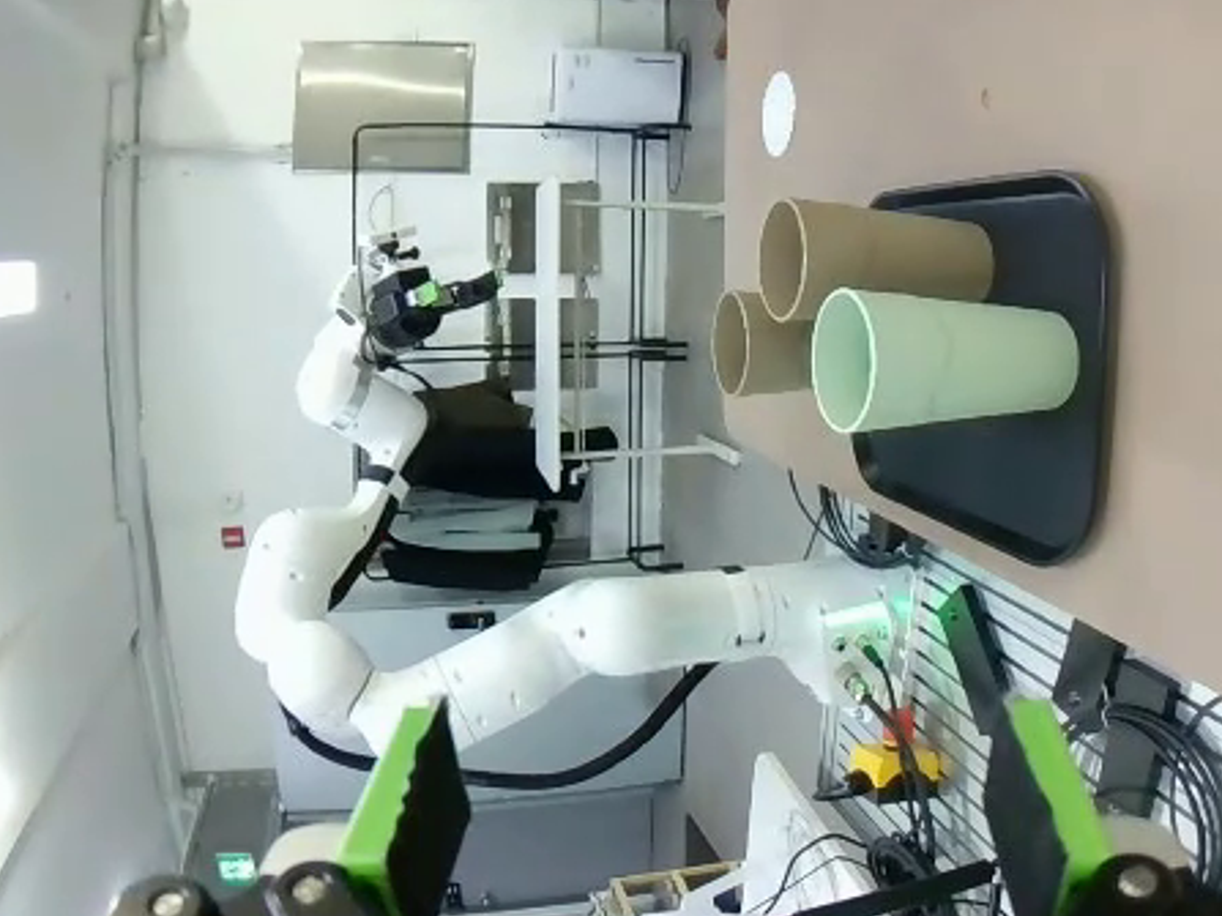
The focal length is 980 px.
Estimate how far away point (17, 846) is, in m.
2.515
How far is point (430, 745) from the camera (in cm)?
12.3
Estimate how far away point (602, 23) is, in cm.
427.0
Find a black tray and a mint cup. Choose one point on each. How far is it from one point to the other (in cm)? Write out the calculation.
Black tray: at (1012, 482), depth ≈ 67.5 cm
Mint cup: at (898, 362), depth ≈ 54.9 cm
Offset across the image ≈ 14.0 cm
Depth offset = 67.5 - 54.9 = 12.6 cm
Distance = √(offset across the image² + depth offset²) = √(14.0² + 12.6²) = 18.8 cm
